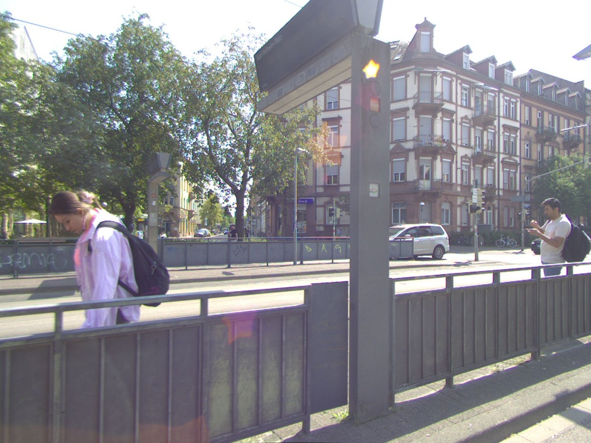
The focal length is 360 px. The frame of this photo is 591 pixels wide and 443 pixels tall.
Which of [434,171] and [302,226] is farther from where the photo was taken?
[302,226]

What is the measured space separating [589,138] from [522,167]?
15.1 meters

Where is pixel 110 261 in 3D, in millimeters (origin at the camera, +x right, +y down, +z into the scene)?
(-1108, 234, 2193)

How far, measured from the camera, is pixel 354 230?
8.41ft

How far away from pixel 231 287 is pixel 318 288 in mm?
2107

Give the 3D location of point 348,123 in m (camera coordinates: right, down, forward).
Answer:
(0.37, -0.66, 2.56)

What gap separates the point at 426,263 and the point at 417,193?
18371 millimetres

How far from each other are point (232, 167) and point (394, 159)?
18584 mm

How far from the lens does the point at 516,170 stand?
39082mm

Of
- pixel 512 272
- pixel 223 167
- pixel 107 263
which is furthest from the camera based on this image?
pixel 223 167

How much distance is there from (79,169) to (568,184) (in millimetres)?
40166

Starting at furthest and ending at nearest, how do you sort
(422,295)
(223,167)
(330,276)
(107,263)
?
(223,167) → (330,276) → (422,295) → (107,263)

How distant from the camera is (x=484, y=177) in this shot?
119ft

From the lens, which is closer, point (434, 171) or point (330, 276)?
point (330, 276)

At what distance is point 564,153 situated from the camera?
4501 cm

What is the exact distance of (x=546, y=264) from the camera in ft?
16.9

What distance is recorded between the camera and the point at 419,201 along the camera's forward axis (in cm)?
2893

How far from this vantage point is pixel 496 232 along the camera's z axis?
31759mm

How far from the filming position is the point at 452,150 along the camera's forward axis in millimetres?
33449

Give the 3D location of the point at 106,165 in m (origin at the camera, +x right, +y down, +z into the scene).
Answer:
(-8.65, -2.43, 16.73)

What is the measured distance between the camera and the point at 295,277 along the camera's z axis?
409 inches

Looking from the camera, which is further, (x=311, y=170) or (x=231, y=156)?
(x=311, y=170)

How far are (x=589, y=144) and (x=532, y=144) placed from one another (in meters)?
12.5
